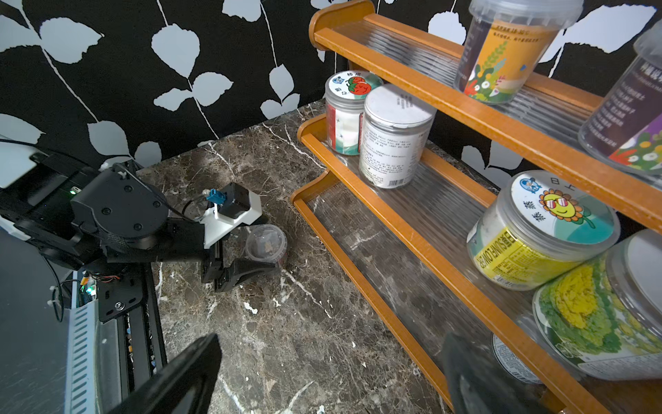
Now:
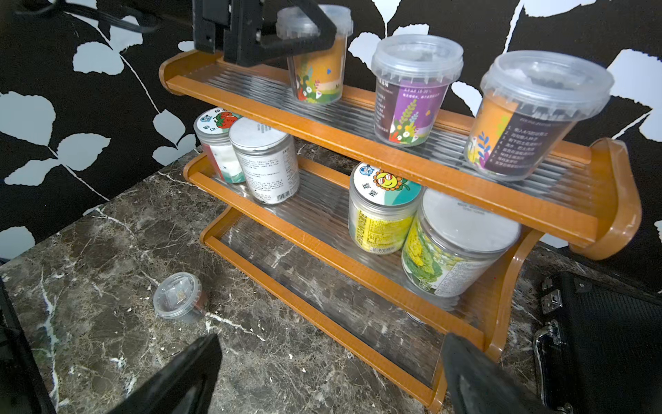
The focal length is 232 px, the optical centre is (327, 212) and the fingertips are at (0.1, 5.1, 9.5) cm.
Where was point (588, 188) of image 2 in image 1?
out of view
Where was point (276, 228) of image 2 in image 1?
[382, 215]
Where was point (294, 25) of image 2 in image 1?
out of view
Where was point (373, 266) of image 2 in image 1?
[492, 297]
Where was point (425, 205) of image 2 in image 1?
[631, 258]
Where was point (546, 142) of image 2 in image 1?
out of view
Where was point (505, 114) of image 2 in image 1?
out of view
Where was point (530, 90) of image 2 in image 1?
out of view
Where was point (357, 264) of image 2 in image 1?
[473, 288]
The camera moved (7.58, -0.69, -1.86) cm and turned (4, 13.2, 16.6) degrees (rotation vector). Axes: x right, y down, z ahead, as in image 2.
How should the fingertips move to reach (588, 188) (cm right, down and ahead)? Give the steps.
Match in image 1: out of view, so can't triangulate
Estimated depth ≈ 17.7 cm
Right of the camera = (x − centre x) × depth ÷ focal length = (588 − 327) × 17.7 ÷ 232 = 19.9 cm
Down from the camera = (y − centre y) × depth ÷ focal length = (188 − 212) × 17.7 ÷ 232 = -1.8 cm
Offset = (right, down, depth) − fingertips = (19.9, -1.8, 17.7) − (0.1, 5.1, 9.5) = (19.8, -6.9, 8.2) cm
Between the fingers? no
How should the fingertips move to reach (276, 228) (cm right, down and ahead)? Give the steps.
Match in image 1: (382, 215)
Lens distortion: small
Without the rotation = (382, 215) rotated by (-4, -13.2, -16.6) degrees = (329, 223)
Shift in x = 329 − 276 = 53 px
Pixels from centre = 329 − 327 = 2 px
Depth = (focal length × move right − pixels from centre × move ahead) ÷ shift = (232 × 7.58 − 2 × (-1.86)) ÷ 53 = (1758.56 − (-3.72)) ÷ 53 = 1762.28 ÷ 53 = 33.3 cm
Right of the camera ≈ -7.4 cm
Down from the camera ≈ 2.1 cm
Offset = (right, down, depth) − fingertips = (-7.4, 2.1, 33.3) − (0.1, 5.1, 9.5) = (-7.5, -3.0, 23.8) cm
Between the fingers? no
